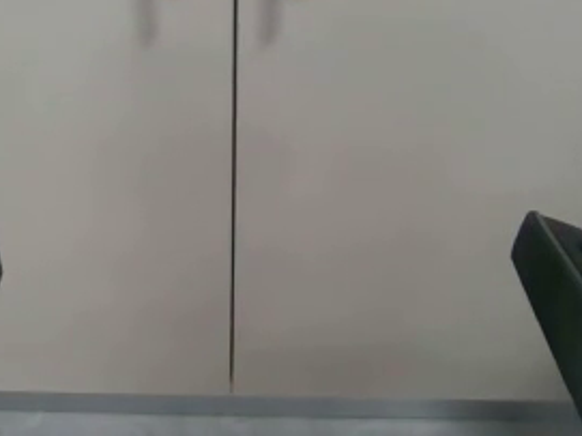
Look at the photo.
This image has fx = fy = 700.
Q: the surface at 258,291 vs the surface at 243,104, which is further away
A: The surface at 258,291 is deeper.
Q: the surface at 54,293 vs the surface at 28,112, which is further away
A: The surface at 54,293 is deeper.
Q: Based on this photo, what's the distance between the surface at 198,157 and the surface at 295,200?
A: I'd say 0.086 m.
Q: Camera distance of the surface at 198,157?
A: Close to 0.532 m.
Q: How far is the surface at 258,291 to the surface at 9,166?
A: Looks like 0.240 m.
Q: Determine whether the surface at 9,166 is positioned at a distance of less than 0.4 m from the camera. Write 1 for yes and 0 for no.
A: 0
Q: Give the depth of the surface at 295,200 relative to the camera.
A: About 0.566 m.
